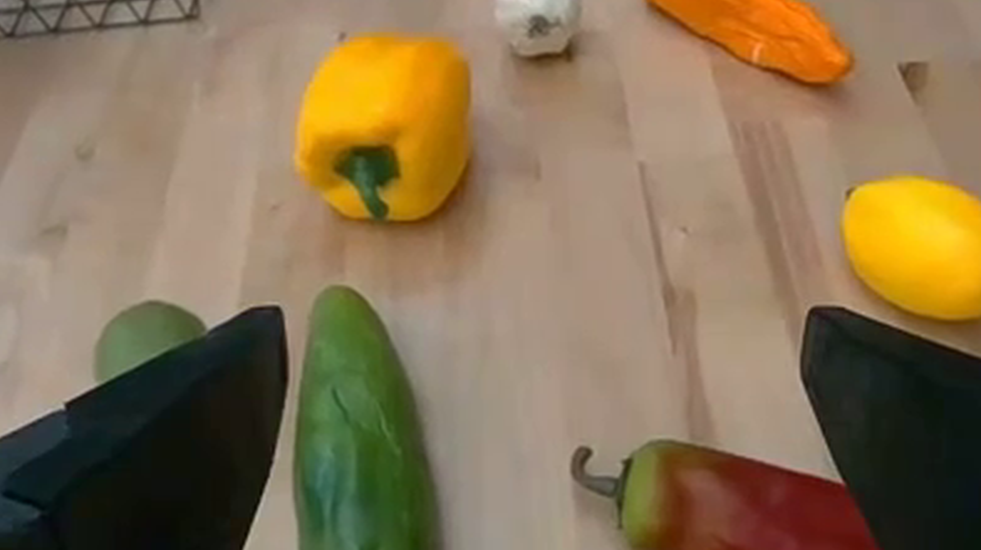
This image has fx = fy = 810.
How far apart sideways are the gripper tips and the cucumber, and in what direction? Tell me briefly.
Close to 0.049 meters to the left.

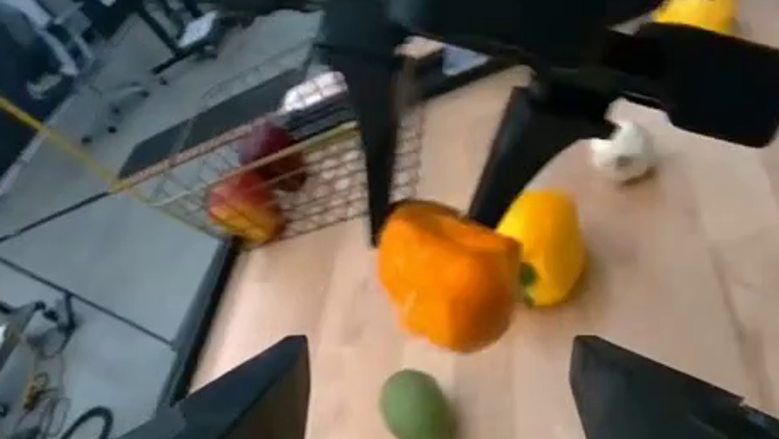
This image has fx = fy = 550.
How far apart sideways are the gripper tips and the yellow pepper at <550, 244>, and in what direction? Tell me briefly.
Close to 0.095 meters to the right.

